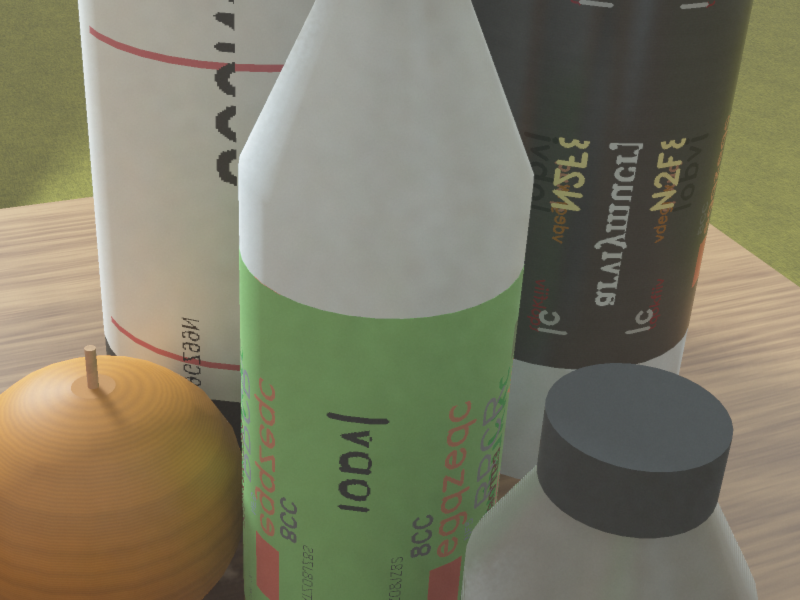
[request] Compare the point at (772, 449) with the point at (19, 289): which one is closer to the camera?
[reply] The point at (772, 449).
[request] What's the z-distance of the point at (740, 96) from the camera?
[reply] 2520 millimetres.
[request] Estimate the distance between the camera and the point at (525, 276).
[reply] 329 millimetres.
